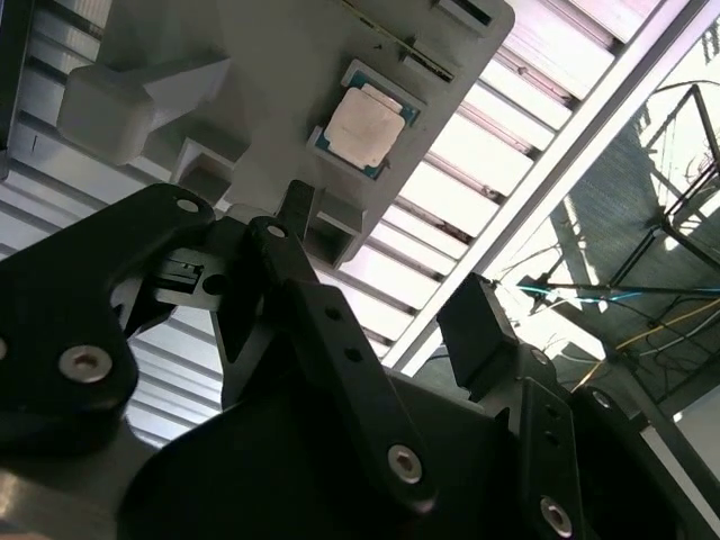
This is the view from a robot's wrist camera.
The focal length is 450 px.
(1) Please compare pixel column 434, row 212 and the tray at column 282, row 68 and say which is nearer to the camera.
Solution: tray at column 282, row 68
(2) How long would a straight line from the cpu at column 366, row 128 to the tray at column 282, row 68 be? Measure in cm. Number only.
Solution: 6.6
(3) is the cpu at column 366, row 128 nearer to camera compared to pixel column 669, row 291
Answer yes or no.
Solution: yes
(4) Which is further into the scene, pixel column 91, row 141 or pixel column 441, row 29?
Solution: pixel column 441, row 29
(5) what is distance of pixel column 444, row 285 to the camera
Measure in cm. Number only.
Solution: 37.2
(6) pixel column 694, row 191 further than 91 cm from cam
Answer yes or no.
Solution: yes
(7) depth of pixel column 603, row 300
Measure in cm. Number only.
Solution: 131.4
